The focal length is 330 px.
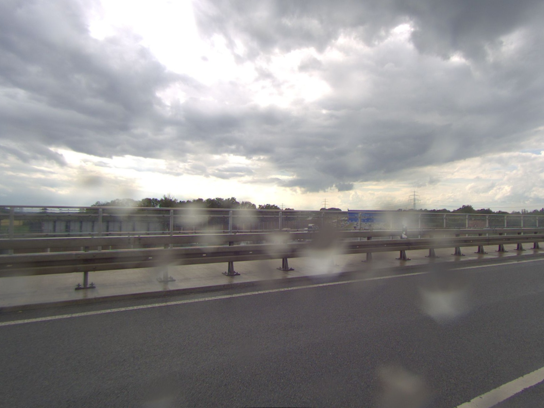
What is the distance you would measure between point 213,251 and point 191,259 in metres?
0.49

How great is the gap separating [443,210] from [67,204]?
15160 mm

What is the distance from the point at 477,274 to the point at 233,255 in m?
5.68

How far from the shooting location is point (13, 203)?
786cm

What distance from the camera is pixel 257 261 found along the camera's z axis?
319 inches

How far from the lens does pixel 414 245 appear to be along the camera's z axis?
9464 millimetres

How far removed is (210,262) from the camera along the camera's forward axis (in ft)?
26.0

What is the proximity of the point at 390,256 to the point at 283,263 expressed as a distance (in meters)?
3.66

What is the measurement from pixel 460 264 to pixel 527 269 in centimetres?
152

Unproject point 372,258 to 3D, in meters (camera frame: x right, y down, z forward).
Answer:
(2.71, 1.40, 8.91)

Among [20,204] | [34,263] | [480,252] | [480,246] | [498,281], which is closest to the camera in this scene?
[34,263]

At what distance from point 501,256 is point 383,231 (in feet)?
15.0

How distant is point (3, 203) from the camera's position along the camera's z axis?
7787mm

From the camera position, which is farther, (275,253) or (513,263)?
(513,263)

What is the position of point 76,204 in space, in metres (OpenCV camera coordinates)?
(-4.89, 0.02, 8.46)

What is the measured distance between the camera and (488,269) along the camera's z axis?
818 centimetres

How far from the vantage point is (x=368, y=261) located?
28.4 feet

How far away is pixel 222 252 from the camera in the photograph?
6.74 meters

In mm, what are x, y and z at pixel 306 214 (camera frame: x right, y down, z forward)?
(1219, 357, 11858)

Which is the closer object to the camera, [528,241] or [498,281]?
[498,281]

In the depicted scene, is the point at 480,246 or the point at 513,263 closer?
the point at 513,263

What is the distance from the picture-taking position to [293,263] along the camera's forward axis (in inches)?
309

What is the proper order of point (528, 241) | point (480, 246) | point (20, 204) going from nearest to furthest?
point (20, 204) < point (480, 246) < point (528, 241)
